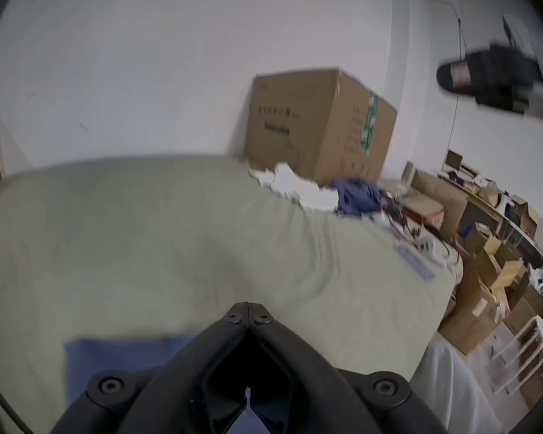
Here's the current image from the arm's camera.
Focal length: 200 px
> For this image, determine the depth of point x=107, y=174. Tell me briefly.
Maybe 575 millimeters.
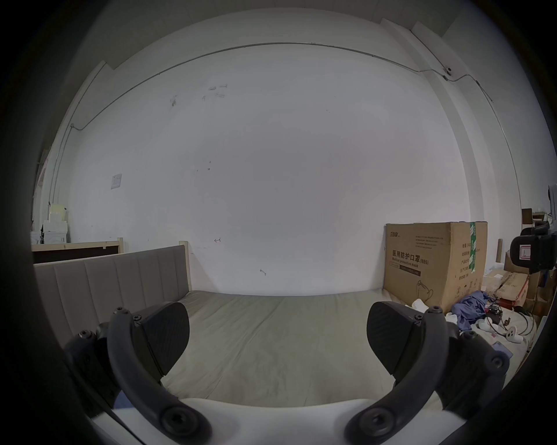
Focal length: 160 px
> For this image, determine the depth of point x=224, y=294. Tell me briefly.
Maybe 1084 millimeters.
